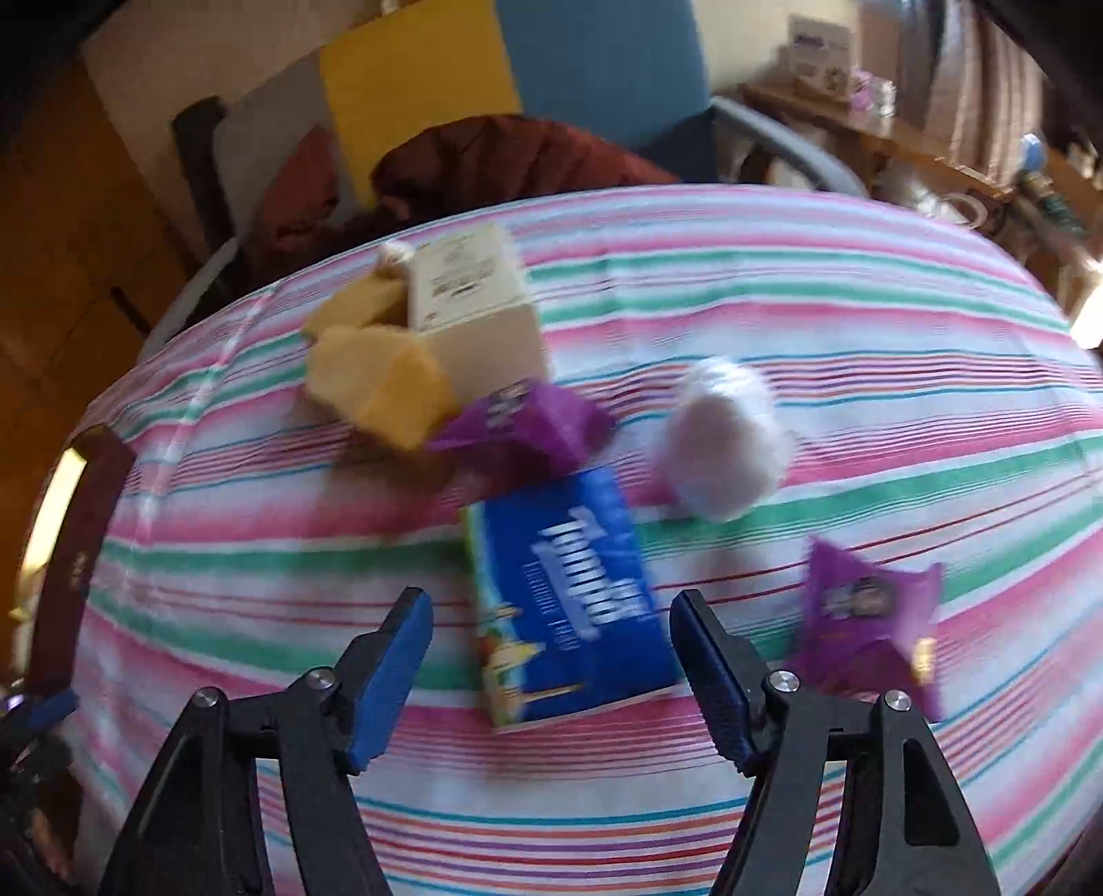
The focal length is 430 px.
Should a gripper that must stay clear of the blue tissue pack avoid moving right from the purple snack packet at (867, 639), as seen by the camera?

no

If your gaze crosses the photo side to side and lands on the purple snack packet at (867, 639) earlier than the blue tissue pack, which edge is it heading toward, left or right?

left

